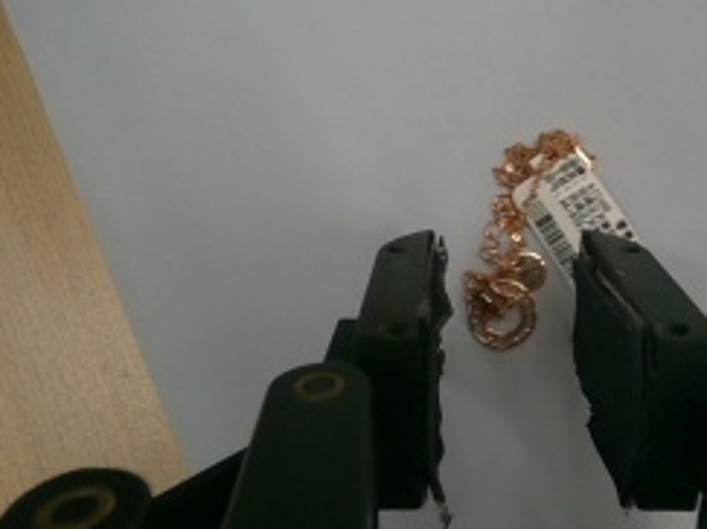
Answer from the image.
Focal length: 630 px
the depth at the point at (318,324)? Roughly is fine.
about 12 centimetres
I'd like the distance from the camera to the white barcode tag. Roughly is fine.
about 12 centimetres
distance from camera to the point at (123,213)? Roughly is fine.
about 13 centimetres
